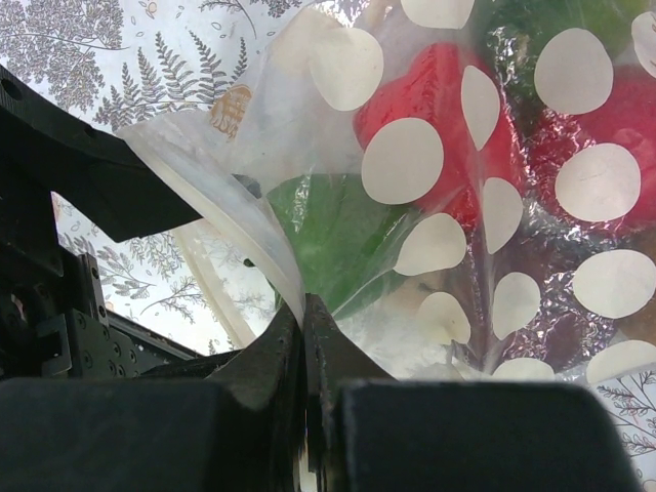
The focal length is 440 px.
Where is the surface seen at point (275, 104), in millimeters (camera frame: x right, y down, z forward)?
(-19, -52, 161)

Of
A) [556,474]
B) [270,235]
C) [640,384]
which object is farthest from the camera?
[640,384]

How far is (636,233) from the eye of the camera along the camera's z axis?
0.557 ft

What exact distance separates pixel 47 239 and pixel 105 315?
5.2 centimetres

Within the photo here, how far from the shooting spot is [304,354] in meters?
0.097

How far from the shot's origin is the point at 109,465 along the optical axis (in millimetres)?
29

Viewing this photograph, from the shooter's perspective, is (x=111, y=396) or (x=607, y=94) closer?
(x=111, y=396)

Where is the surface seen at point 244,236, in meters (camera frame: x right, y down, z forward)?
(-0.025, -0.003, 0.130)

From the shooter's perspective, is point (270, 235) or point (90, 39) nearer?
point (270, 235)

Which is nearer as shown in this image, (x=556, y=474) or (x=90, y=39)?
(x=556, y=474)

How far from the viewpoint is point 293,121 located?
16.0cm

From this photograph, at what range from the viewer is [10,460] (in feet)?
0.096

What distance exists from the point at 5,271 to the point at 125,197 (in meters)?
0.059

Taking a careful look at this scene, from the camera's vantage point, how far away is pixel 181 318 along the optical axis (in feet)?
1.118

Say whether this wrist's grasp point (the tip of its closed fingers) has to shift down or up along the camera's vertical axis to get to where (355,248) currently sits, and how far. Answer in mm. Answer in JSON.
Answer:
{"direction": "up", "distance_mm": 19}

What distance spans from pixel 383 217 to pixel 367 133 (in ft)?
0.099

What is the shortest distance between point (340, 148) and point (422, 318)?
73 mm

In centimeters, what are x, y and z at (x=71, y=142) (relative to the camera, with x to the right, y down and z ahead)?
(-9.4, -3.8, 15.6)

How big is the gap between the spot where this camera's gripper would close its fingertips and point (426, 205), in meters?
0.056

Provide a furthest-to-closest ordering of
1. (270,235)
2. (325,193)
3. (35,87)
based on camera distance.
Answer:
(35,87)
(325,193)
(270,235)

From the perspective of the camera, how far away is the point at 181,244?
31.1 centimetres

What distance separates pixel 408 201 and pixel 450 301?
0.044 meters

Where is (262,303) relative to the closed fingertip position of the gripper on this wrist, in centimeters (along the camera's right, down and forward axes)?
(-3.9, 2.2, 17.0)

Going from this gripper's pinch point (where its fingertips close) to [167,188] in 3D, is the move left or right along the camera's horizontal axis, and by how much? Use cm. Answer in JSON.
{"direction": "left", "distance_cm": 6.3}

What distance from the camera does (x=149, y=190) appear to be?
0.621 feet

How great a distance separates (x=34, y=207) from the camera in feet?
0.508
